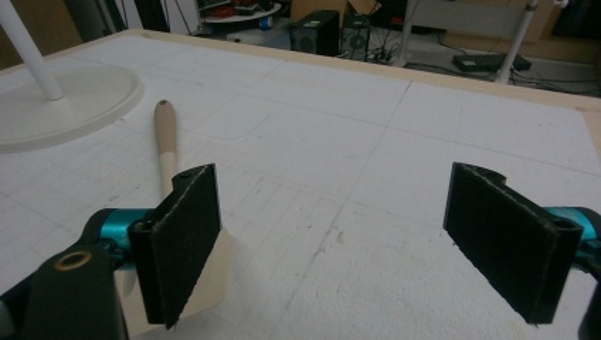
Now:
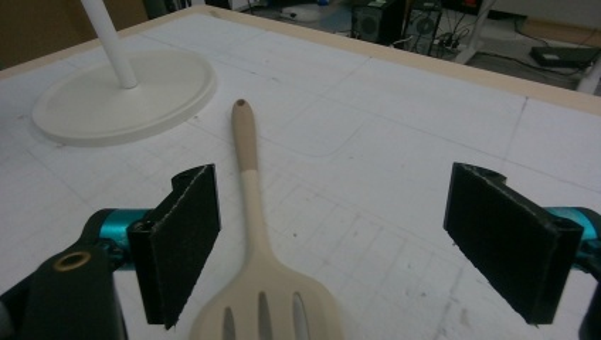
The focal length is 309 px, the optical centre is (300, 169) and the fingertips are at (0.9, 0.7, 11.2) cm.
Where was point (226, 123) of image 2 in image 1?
[150, 122]
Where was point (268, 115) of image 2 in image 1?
[190, 112]
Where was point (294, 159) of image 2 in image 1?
[210, 143]
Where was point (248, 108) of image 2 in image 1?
[170, 106]
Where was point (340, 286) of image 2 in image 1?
[242, 230]
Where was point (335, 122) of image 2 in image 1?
[249, 112]
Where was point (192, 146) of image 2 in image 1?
[116, 142]
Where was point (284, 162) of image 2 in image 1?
[201, 146]
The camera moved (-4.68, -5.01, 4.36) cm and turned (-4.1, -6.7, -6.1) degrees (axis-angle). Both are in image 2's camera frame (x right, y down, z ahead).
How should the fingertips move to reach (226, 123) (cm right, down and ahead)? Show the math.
Match in image 1: (150, 122)
Lens distortion: small
Without the rotation = (150, 122) rotated by (4.1, 6.7, 6.1) degrees = (197, 88)
Shift in y = 88 - 123 = -35 px
Pixels from centre = 88 - 169 = -81 px
Depth = (focal length * move down - pixels from centre * move ahead) / shift = (309 * (-5.01) - (-81) * 4.36) / (-35) = (-1548.09 - (-353.16)) / (-35) = -1194.93 / (-35) = 34.1 cm
Right of the camera = (x - centre x) * depth / focal length = (226 - 300) * 34.1 / 309 = -8.2 cm
Down from the camera = (y - centre y) * depth / focal length = (123 - 169) * 34.1 / 309 = -5.1 cm
Offset = (right, down, depth) - fingertips = (-8.2, -5.1, 34.1) - (0.9, 0.7, 11.2) = (-9.1, -5.8, 22.9) cm
If I closed now, would that point be between the fingertips? no
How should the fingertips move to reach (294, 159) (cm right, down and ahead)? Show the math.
Match in image 1: (210, 143)
Lens distortion: small
Without the rotation = (210, 143) rotated by (4.1, 6.7, 6.1) degrees = (252, 114)
Shift in y = 114 - 159 = -45 px
Pixels from centre = 114 - 169 = -55 px
Depth = (focal length * move down - pixels from centre * move ahead) / shift = (309 * (-5.01) - (-55) * 4.36) / (-45) = (-1548.09 - (-239.8)) / (-45) = -1308.29 / (-45) = 29.1 cm
Right of the camera = (x - centre x) * depth / focal length = (294 - 300) * 29.1 / 309 = -0.6 cm
Down from the camera = (y - centre y) * depth / focal length = (159 - 169) * 29.1 / 309 = -0.9 cm
Offset = (right, down, depth) - fingertips = (-0.6, -0.9, 29.1) - (0.9, 0.7, 11.2) = (-1.5, -1.6, 17.9) cm
If I closed now, would that point be between the fingertips? no
